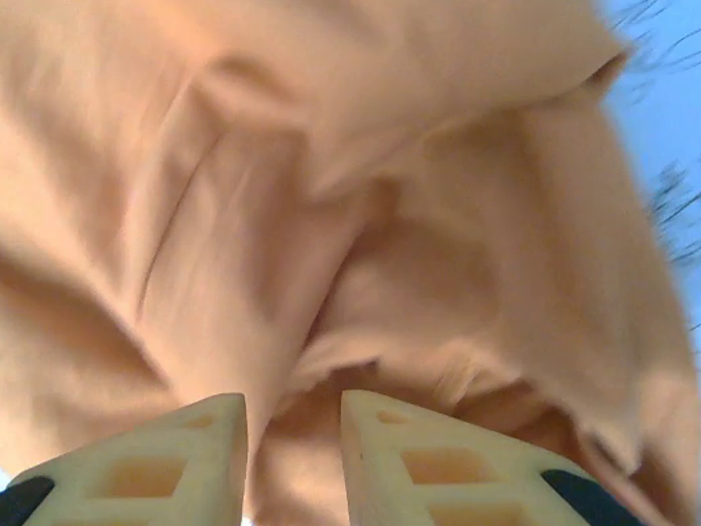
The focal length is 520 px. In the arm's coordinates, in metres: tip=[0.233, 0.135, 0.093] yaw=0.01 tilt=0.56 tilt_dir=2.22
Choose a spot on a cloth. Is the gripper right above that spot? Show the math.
Cloth: pixel (285, 153)
Where the gripper would land: (364, 341)
Error right in the picture ≈ -0.024 m
Error up in the picture ≈ 0.055 m
Picture right, in the arm's axes = (cos(yaw), sin(yaw)) = (cos(0.01), sin(0.01)) = (1.000, 0.010)
Picture up, in the arm's axes = (-sin(yaw), cos(yaw)) = (-0.010, 1.000)
Move = error right × picture right + error up × picture up = -0.024 × (1.000, 0.010) + 0.055 × (-0.010, 1.000) = (-0.025, 0.055) m
Goal = tip + move = (0.233, 0.135) + (-0.025, 0.055) = (0.208, 0.190) m
Distance to move = √((-0.025)² + 0.055²) = 0.060 m
Lined up (within 0.02 m)? 0.060 ≥ 0.02, so no
